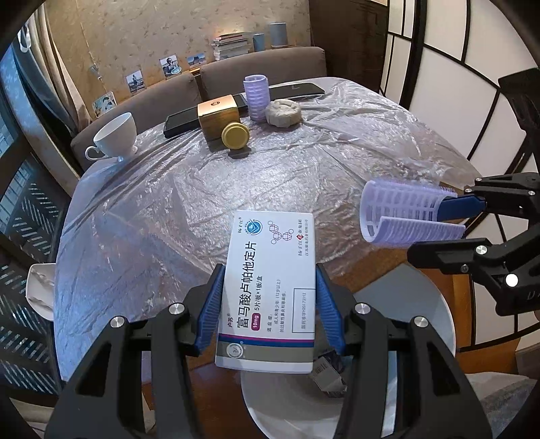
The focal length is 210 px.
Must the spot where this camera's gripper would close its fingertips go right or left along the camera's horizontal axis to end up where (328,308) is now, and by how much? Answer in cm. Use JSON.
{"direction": "right", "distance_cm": 2.8}

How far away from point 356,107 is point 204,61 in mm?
1340

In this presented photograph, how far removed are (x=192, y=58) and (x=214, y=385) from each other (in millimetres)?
1628

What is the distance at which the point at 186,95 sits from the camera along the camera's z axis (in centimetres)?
102.3

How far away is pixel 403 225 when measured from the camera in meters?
0.091

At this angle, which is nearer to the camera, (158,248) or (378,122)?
(158,248)

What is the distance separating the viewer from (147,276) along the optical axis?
6.80 inches

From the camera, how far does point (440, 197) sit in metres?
0.100

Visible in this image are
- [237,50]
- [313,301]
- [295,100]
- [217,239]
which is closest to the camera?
[313,301]

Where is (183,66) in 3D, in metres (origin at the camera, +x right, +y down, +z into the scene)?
(-0.584, -1.062, 1.045)

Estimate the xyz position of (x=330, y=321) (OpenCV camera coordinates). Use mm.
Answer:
(27, 44, 80)

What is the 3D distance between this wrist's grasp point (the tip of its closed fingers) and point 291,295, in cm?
3.2

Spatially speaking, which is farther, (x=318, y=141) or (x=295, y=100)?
(x=295, y=100)

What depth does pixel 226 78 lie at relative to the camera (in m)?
1.061

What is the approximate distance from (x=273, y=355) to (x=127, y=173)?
33.1 cm

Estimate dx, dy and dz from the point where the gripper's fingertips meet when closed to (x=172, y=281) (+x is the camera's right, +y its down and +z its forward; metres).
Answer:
(-0.086, 0.020, 0.038)

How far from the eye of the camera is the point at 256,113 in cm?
29.7

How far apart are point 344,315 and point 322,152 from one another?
211 millimetres

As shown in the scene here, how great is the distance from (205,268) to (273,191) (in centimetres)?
10.3

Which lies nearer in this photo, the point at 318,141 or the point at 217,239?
the point at 217,239

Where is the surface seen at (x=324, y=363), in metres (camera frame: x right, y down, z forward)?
(0.111, 0.279, 0.324)

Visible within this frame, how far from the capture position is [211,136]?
0.278 metres

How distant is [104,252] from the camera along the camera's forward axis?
193mm

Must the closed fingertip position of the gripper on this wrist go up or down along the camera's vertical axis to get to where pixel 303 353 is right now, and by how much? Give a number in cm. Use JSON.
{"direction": "down", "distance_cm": 2.9}

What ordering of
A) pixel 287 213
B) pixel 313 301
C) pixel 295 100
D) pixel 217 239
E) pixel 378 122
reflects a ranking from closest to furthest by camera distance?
pixel 313 301 → pixel 287 213 → pixel 217 239 → pixel 378 122 → pixel 295 100

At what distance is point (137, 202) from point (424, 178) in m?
0.368

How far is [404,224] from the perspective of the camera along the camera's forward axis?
0.091 metres
